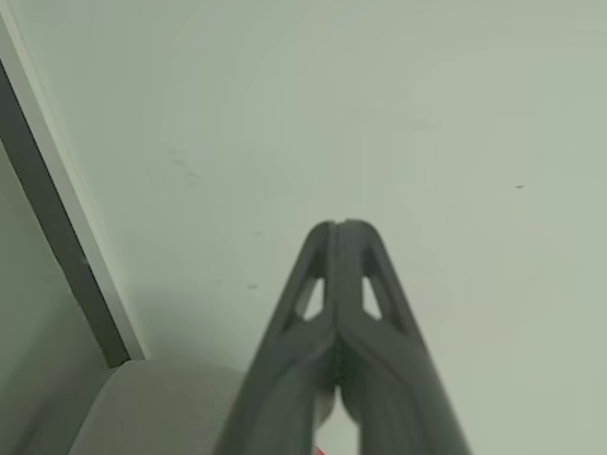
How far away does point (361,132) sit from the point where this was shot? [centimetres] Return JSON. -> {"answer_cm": 59.9}
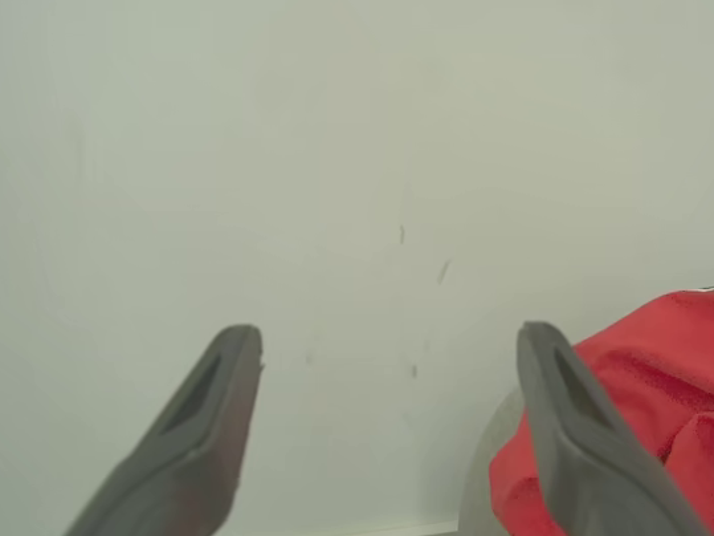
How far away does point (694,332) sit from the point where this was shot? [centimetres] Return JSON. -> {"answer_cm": 28.8}
